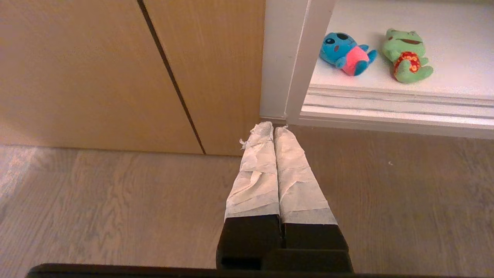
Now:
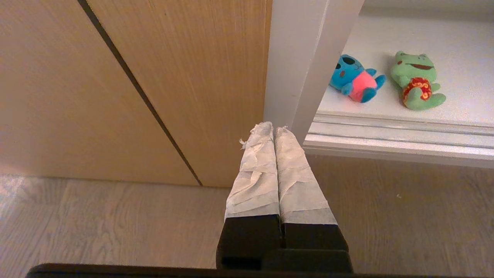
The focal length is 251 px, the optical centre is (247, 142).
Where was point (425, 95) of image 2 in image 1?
[414, 67]
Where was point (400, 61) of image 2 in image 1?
[390, 37]
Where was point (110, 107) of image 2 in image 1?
[127, 54]
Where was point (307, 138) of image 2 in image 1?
[303, 109]
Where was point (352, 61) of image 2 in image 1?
[346, 37]
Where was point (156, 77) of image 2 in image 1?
[170, 18]
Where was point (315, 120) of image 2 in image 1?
[310, 94]
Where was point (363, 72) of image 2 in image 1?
[356, 47]
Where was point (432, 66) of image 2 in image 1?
[421, 41]
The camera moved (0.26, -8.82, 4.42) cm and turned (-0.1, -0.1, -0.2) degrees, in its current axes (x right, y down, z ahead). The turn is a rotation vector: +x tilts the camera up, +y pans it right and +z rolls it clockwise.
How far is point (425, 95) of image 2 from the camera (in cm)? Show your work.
Match in image 1: (414, 67)
Lens distortion: small
With the camera's turn undone = (414, 67) rotated by (0.1, 0.1, 0.2) degrees = (415, 67)
Disparity in y = 67 - 95 = -28 px
Pixels from centre = 67 - 142 = -75 px
Depth = (focal length * move down - pixels from centre * move ahead) / disparity = (251 * (-8.82) - (-75) * 4.42) / (-28) = (-2213.82 - (-331.5)) / (-28) = -1882.32 / (-28) = 67.2 cm
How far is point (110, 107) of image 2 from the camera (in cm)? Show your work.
Match in image 1: (127, 54)
Lens distortion: small
With the camera's turn undone = (127, 54) rotated by (0.1, 0.1, 0.2) degrees = (128, 53)
Disparity in y = 53 - 107 = -54 px
Pixels from centre = 53 - 142 = -89 px
Depth = (focal length * move down - pixels from centre * move ahead) / disparity = (251 * (-8.82) - (-89) * 4.42) / (-54) = (-2213.82 - (-393.38)) / (-54) = -1820.44 / (-54) = 33.7 cm
